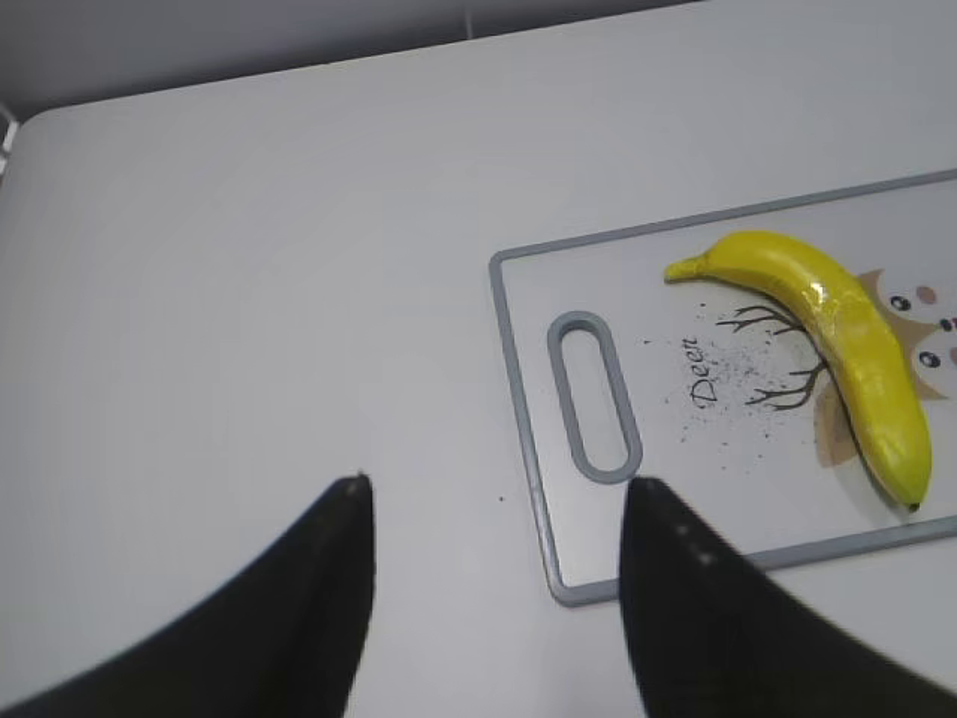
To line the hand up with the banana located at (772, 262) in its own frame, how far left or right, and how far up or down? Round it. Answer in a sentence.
To center the banana located at (772, 262) on the tool axis, the gripper moves 17 cm to the right and 4 cm down.

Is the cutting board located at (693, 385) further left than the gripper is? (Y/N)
N

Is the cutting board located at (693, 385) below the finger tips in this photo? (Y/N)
N.

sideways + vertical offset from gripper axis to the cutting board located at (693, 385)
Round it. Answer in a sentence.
To line the gripper up with the cutting board located at (693, 385) in its own frame, it should move 12 cm to the right and 11 cm down.

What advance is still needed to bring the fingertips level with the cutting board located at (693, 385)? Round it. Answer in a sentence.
The along-axis distance from the fingertips to the cutting board located at (693, 385) works out to 29 cm.

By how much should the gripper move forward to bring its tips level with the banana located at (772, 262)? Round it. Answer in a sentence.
To be level with the banana located at (772, 262), the gripper must still advance 32 cm.

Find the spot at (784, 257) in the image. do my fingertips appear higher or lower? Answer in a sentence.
In the image, the fingertips appear lower than the spot at (784, 257).

